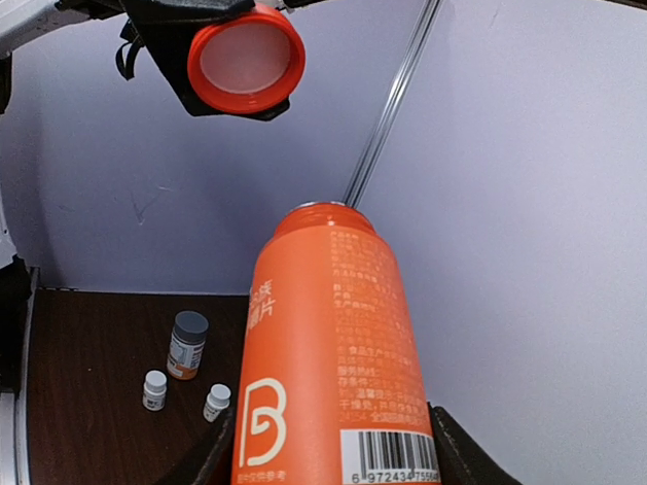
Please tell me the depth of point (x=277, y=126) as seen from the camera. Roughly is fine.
Roughly 717 millimetres from the viewpoint.
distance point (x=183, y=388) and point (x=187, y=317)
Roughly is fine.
Best guess: 119 millimetres.
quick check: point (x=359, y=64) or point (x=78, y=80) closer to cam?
I'd say point (x=78, y=80).
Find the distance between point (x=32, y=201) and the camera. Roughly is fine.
Around 491 millimetres.
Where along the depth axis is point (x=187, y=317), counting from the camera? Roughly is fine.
About 486 millimetres from the camera.
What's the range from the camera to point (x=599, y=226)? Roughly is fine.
About 478 millimetres.
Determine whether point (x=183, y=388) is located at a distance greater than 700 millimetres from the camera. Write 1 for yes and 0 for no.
0
